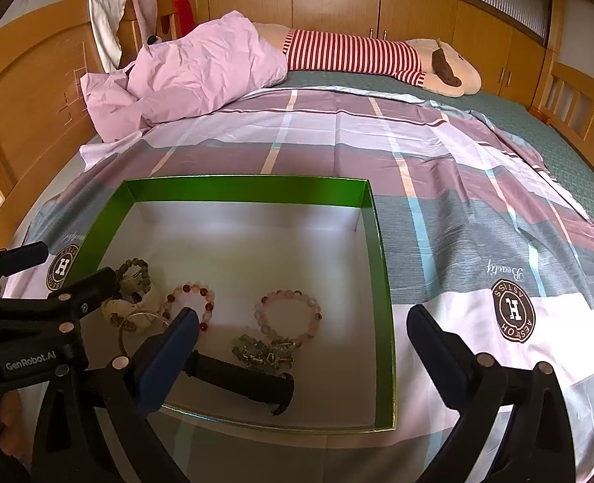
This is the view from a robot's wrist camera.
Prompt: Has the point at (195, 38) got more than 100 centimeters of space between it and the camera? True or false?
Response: false

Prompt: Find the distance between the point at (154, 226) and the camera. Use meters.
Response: In camera coordinates, the point at (154, 226) has a depth of 0.284 meters.

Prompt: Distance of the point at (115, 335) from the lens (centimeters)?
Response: The point at (115, 335) lies at roughly 19.4 centimeters from the camera.

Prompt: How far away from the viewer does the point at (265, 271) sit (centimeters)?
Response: In this image, the depth of the point at (265, 271) is roughly 24.6 centimeters.

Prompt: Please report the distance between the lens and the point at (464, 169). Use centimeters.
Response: The depth of the point at (464, 169) is 35.2 centimeters.

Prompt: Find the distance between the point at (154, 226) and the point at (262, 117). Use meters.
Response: Between the point at (154, 226) and the point at (262, 117), the distance is 0.326 meters.

